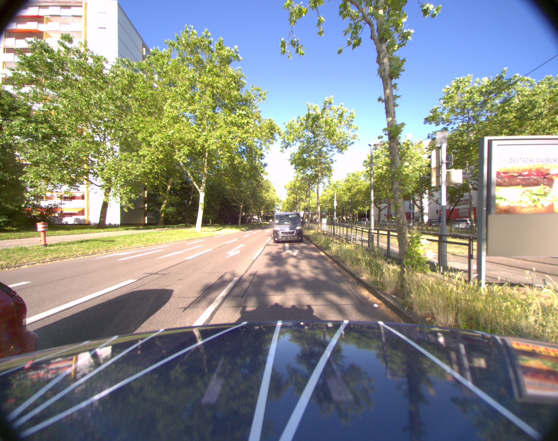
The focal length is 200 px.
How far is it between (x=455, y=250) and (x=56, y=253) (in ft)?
49.8

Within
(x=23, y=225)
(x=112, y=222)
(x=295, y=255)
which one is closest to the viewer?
(x=295, y=255)

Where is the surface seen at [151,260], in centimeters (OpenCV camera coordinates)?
(-599, 176, 912)

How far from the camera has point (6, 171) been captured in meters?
13.6

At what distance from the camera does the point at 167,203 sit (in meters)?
31.6

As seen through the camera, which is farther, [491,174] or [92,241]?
[92,241]

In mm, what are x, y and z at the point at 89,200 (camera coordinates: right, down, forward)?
(-33452, -3938, 34428)

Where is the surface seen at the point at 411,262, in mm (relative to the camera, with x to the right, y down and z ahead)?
(2682, 811, 3998)

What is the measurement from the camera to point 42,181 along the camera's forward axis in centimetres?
1407

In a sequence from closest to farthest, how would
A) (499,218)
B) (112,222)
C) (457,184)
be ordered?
(499,218) → (457,184) → (112,222)

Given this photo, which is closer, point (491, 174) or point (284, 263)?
point (491, 174)

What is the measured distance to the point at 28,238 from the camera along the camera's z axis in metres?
13.0

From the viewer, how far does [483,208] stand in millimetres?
3272

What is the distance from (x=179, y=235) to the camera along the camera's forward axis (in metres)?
19.1

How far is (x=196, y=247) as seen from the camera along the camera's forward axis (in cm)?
1318

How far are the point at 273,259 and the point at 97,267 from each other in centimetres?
705

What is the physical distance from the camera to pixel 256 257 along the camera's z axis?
9010mm

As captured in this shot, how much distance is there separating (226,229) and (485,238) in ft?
97.5

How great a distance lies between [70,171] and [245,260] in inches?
715

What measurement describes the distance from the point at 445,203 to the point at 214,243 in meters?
14.2

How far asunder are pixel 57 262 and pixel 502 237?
14.4 metres

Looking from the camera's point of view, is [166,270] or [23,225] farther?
[23,225]

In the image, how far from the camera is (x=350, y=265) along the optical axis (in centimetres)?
634
